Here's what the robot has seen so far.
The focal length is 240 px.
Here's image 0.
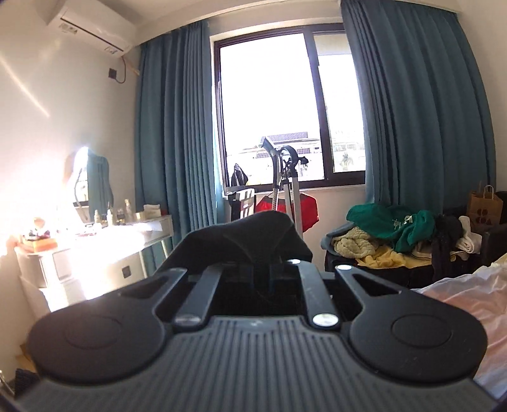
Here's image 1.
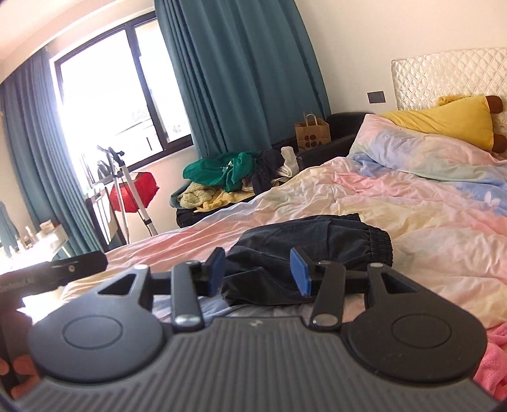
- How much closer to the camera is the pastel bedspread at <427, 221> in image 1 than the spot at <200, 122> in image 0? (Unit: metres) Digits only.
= 1.30
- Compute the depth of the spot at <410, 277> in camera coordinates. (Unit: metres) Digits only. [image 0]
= 1.00
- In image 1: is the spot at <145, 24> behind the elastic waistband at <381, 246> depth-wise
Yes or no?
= yes
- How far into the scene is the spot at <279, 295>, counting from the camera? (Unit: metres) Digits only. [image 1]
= 0.46
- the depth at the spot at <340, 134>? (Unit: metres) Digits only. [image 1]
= 1.92
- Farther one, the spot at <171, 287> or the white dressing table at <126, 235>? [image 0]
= white dressing table at <126, 235>
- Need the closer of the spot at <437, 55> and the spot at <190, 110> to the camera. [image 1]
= spot at <437, 55>
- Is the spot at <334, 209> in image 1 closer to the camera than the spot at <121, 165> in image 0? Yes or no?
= yes
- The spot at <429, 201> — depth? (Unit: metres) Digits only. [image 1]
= 0.59
